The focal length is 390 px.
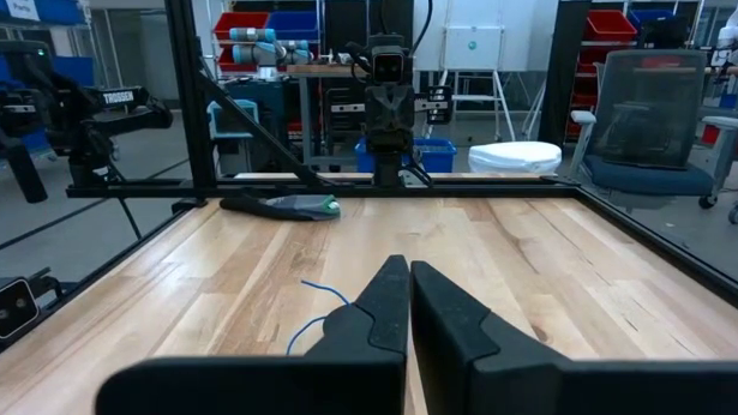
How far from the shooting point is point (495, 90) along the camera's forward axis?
4971mm

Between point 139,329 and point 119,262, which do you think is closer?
point 139,329

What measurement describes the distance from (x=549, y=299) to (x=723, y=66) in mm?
3329

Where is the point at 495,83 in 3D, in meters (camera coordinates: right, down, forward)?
(1.600, -1.575, 4.906)

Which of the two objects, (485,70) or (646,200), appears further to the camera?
(485,70)

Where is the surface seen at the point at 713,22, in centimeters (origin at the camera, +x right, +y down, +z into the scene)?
(362.8, -195.3, 403.4)

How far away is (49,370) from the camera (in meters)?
0.331

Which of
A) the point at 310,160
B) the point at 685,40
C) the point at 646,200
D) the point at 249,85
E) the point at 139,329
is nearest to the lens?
the point at 139,329

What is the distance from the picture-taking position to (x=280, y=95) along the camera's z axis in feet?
8.018

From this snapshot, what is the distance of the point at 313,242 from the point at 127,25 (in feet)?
18.846

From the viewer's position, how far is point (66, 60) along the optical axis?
3.735m

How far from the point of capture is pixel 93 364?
0.337 meters

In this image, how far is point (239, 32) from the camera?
2383 millimetres

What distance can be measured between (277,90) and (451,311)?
8.357 ft

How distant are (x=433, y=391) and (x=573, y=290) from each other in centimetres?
43.2

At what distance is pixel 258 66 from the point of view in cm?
254.2

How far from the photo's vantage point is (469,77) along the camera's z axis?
498.2cm

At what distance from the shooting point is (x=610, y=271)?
1.584ft

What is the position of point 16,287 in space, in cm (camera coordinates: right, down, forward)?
(-33.3, 7.5, 36.6)

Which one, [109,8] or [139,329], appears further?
[109,8]

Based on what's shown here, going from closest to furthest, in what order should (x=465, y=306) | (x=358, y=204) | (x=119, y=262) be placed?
1. (x=465, y=306)
2. (x=119, y=262)
3. (x=358, y=204)

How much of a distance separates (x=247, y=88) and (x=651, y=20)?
4048 millimetres

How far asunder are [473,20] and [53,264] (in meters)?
4.656
